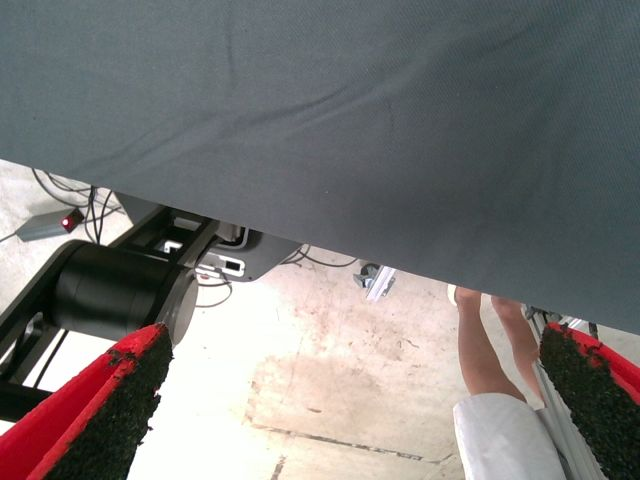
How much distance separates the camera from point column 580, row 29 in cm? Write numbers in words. Fifteen centimetres.
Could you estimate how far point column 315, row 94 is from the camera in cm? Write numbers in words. Seventeen centimetres.
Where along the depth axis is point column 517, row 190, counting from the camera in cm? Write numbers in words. Twenty centimetres.
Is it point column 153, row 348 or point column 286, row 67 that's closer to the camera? Point column 153, row 348.
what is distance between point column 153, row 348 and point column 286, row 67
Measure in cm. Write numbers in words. Thirteen centimetres.
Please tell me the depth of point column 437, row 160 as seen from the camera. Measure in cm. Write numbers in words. Nineteen centimetres.
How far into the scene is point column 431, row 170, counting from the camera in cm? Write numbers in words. Nineteen centimetres.
